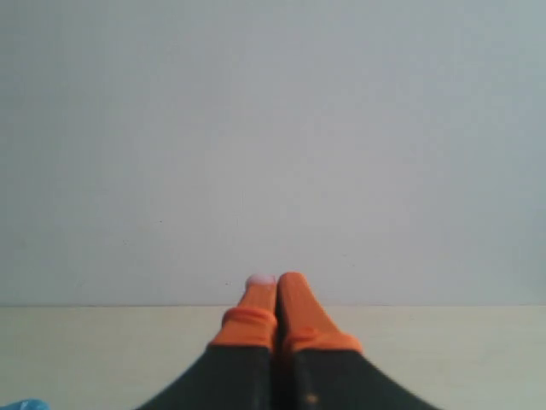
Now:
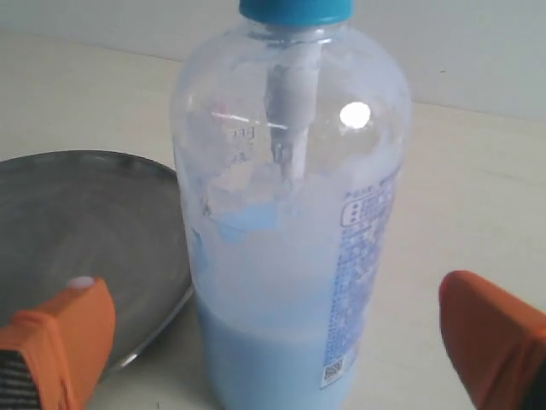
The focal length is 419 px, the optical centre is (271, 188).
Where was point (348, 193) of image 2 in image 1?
out of view
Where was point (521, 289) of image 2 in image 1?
out of view
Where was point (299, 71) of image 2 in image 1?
out of view
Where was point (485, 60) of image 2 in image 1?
[250, 273]
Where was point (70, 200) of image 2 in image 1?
out of view
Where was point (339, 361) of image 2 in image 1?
out of view
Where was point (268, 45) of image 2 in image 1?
out of view
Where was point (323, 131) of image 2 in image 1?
out of view
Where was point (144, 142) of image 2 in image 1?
out of view
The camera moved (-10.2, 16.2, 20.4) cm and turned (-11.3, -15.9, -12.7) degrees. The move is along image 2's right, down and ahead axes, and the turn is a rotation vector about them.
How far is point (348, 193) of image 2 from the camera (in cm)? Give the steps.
Match in image 1: out of view, so can't triangulate
Estimated depth ≈ 13.0 cm
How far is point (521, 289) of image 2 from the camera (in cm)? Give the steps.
Match in image 1: out of view, so can't triangulate
Estimated depth ≈ 29.6 cm
